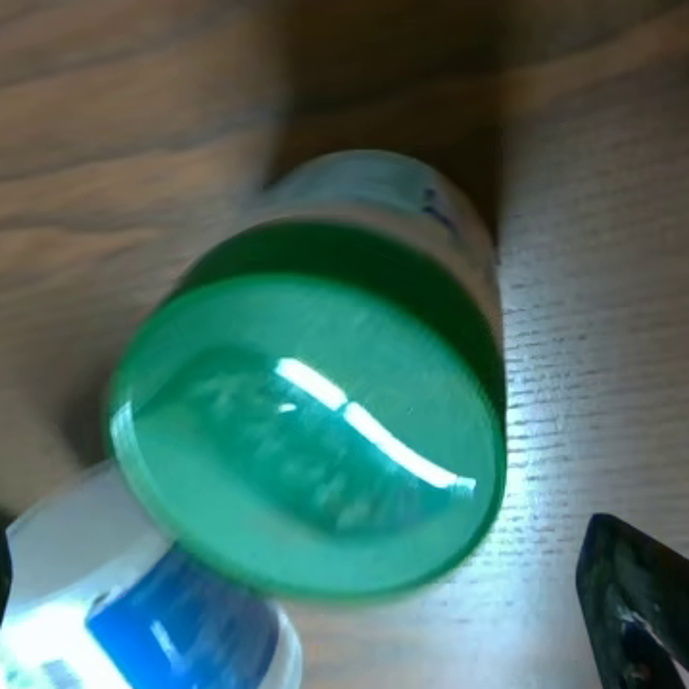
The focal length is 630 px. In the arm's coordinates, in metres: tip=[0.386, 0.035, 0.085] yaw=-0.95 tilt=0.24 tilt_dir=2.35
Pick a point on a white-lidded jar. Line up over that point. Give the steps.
White-lidded jar: pixel (125, 620)
Spot straight below the gripper: (299, 531)
Offset right in the image ≈ -0.048 m
Offset up in the image ≈ -0.059 m
Image right, in the arm's axes = (cos(yaw), sin(yaw)) = (cos(-0.95), sin(-0.95)) = (0.582, -0.813)
Image up, in the arm's axes = (-sin(yaw), cos(yaw)) = (0.813, 0.582)
Move = offset right · image right + offset up · image up = -0.048 · (0.582, -0.813) + (-0.059) · (0.813, 0.582) = (-0.076, 0.005) m
New position = tip + move = (0.386, 0.035) + (-0.076, 0.005) = (0.310, 0.040) m
Distance to move = √((-0.076)² + 0.005²) = 0.076 m
Lined up before moving (within 0.02 m)? 0.076 ≥ 0.02, so no
